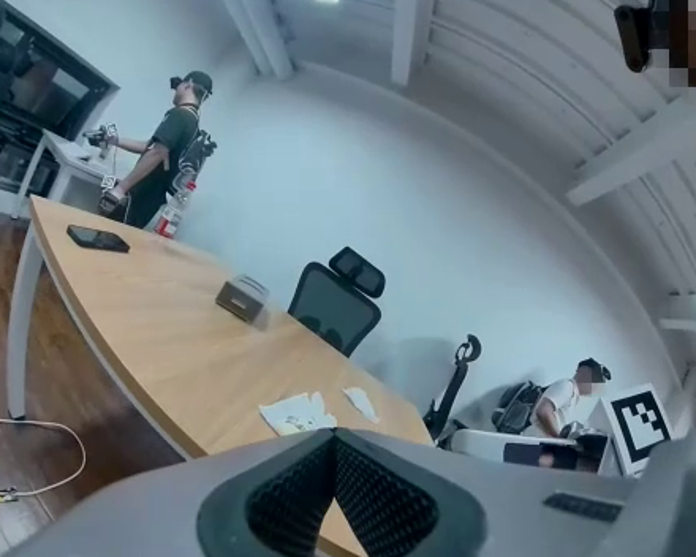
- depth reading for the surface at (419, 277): 1.7 m
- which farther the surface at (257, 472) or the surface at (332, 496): the surface at (332, 496)
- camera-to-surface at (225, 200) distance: 1.9 m
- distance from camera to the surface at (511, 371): 1.6 m
